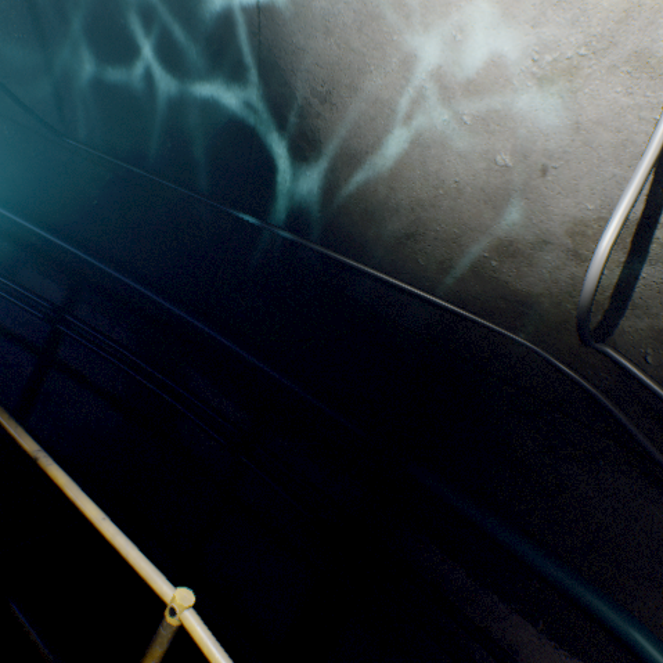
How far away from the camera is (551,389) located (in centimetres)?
213

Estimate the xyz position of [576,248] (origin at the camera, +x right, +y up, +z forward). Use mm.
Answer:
(997, 351, 1915)

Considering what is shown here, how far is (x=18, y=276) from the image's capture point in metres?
3.15

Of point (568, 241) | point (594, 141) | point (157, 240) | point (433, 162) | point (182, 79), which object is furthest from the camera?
point (157, 240)

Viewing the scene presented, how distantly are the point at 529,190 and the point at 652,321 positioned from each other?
0.69m

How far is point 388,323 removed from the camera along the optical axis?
8.17ft

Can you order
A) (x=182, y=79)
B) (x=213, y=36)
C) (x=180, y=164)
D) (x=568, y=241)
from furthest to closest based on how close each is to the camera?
(x=180, y=164) > (x=182, y=79) > (x=213, y=36) > (x=568, y=241)

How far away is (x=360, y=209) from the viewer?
2386 millimetres

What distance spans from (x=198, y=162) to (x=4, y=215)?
1555 mm

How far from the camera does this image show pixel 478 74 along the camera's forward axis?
178cm

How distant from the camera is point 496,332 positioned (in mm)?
2220

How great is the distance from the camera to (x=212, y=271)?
2936mm

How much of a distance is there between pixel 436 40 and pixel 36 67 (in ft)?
8.78

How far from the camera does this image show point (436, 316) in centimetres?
237

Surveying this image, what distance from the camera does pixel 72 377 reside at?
3.18 metres

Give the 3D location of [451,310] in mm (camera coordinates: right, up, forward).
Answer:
(587, 113, 2270)

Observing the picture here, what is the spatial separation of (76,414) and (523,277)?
3119 mm

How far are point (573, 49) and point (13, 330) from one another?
380 cm

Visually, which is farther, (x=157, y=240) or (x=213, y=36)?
(x=157, y=240)

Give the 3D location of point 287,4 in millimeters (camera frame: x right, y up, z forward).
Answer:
(-214, 1564, 2003)

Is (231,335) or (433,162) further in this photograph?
(231,335)

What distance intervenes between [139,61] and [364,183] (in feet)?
5.32

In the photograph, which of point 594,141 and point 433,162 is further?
point 433,162
